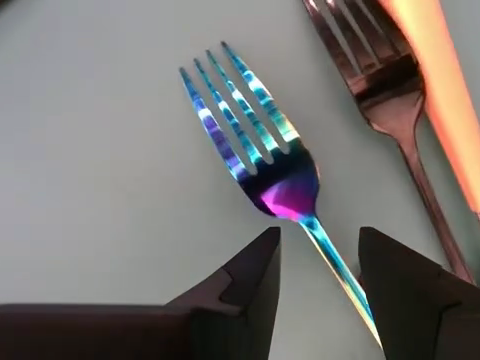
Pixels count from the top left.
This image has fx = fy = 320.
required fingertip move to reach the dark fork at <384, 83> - Right by 22 millimeters, up by 50 millimeters, forward by 18 millimeters.
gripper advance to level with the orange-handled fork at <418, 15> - 24 millimeters.
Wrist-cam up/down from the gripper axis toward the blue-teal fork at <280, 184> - Up.
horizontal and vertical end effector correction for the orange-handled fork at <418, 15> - Right by 33 millimeters, up by 71 millimeters.
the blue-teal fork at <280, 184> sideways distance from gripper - Left by 13 millimeters.
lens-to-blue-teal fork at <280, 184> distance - 102 millimeters.
